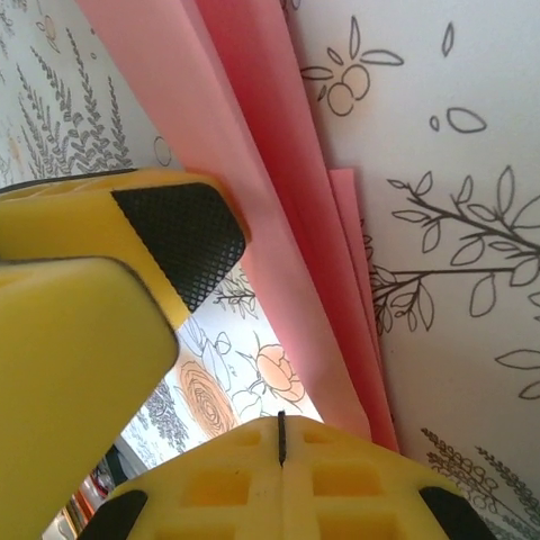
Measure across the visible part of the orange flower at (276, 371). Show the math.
Real span ~ 1.6 cm
Edges: (263, 346), (293, 402)
Apparent span = sqrt((293 - 263)**2 + (402 - 346)**2) = 64 px
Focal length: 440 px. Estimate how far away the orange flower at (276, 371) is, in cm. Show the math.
Depth = focal length * real span / apparent span = 440 * 1.6 / 64 = 11.0 cm
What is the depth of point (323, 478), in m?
0.070
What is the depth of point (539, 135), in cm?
4.9
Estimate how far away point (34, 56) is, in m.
0.168
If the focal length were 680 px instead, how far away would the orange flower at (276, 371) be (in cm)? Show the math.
Depth = focal length * real span / apparent span = 680 * 1.6 / 64 = 17.0 cm
